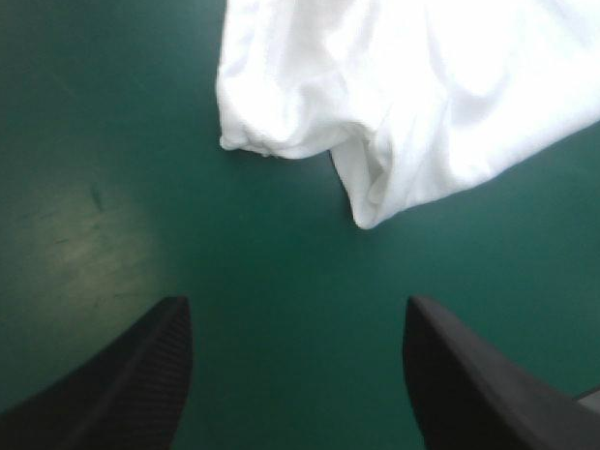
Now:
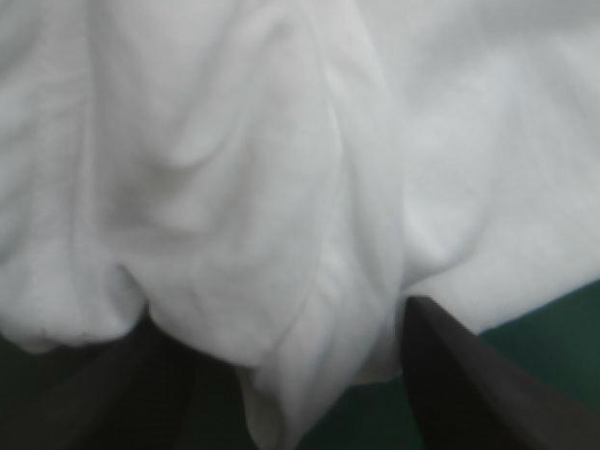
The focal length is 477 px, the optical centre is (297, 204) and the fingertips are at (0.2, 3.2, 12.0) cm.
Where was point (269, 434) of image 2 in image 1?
[368, 214]
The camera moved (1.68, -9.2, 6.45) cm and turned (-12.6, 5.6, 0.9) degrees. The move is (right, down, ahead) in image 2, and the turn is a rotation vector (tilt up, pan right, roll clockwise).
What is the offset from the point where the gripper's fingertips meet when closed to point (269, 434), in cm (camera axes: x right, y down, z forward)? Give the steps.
Match in image 1: (368, 214)
Lens distortion: small
Without the rotation = (368, 214) rotated by (12.6, -5.6, -0.9) degrees = (321, 107)
Parallax in y = 107 - 434 = -327 px
Pixels from centre = 107 - 204 = -97 px
Depth = (focal length · move down - pixels from centre · move ahead) / parallax = (477 · (-9.2) - (-97) · 6.45) / (-327) = (-4388.4 - (-625.65)) / (-327) = -3762.75 / (-327) = 11.5 cm
Right of the camera = (x - centre x) · depth / focal length = (269 - 297) · 11.5 / 477 = -0.7 cm
Down from the camera = (y - centre y) · depth / focal length = (434 - 204) · 11.5 / 477 = 5.5 cm
From the fingertips = (right, down, depth) - fingertips = (-0.7, 5.5, 11.5) - (0.2, 3.2, 12.0) = (-0.9, 2.3, -0.5) cm
Between the fingers? no
